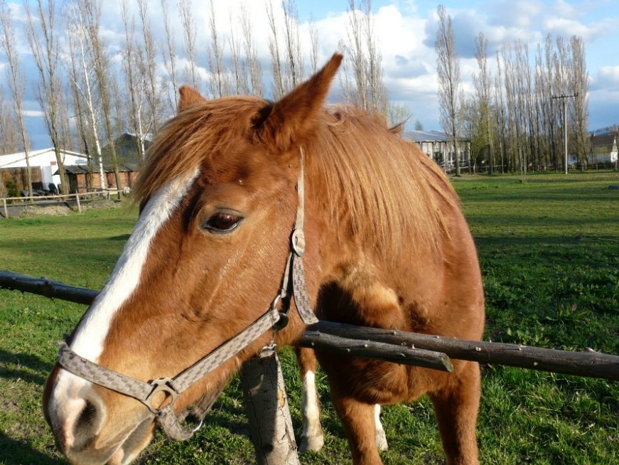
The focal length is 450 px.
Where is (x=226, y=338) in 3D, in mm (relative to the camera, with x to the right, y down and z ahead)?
(-283, 363, 1553)

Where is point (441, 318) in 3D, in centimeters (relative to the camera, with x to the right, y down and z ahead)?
(63, 41, 214)

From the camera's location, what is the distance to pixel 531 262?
8.03 m

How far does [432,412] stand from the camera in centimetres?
392

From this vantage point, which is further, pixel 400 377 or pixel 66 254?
pixel 66 254

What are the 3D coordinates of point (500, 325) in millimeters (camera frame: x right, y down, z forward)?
(2237, 1084, 5215)

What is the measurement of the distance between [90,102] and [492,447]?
3531cm

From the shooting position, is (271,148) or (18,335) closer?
(271,148)

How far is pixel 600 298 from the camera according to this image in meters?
5.72

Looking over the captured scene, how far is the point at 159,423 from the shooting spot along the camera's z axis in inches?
57.8

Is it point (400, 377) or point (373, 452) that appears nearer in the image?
point (400, 377)

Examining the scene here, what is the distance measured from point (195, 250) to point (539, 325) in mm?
4702

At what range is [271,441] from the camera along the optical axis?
249 centimetres

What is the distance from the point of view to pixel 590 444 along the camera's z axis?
3251mm

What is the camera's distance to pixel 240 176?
1.53m

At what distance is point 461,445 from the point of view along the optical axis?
238 centimetres

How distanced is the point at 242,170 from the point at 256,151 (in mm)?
104

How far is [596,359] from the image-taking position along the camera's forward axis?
1.63 metres

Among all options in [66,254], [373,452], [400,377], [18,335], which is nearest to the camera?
[400,377]

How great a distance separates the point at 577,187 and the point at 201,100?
29.0 m

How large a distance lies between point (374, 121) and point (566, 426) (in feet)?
9.56

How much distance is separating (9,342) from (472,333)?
6.44 meters

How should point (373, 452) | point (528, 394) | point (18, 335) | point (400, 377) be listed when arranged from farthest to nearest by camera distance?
point (18, 335) > point (528, 394) > point (373, 452) > point (400, 377)
